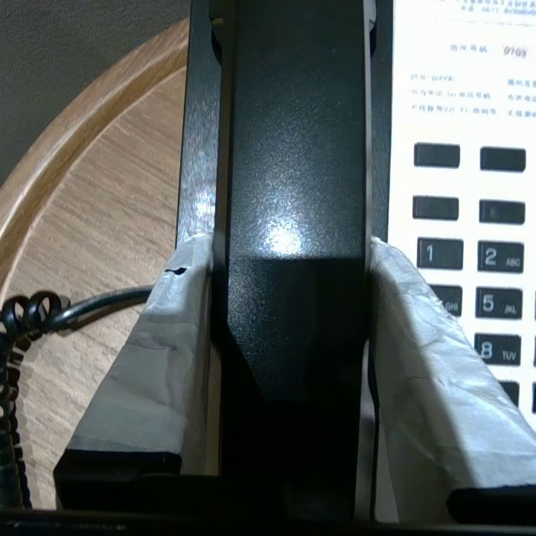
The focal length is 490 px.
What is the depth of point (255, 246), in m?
0.101
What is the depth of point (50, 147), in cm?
21.3
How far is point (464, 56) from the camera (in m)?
0.166
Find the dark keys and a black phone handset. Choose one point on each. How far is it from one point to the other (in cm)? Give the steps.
Dark keys: at (498, 256), depth ~ 16.3 cm
Black phone handset: at (294, 187), depth ~ 10.2 cm
Gap in the image plane ~ 7.6 cm
Depth gap = 16.3 - 10.2 = 6.1 cm
Straight-line distance = sqrt(gap in the image plane**2 + depth gap**2) = sqrt(7.6**2 + 6.1**2) = 9.7 cm
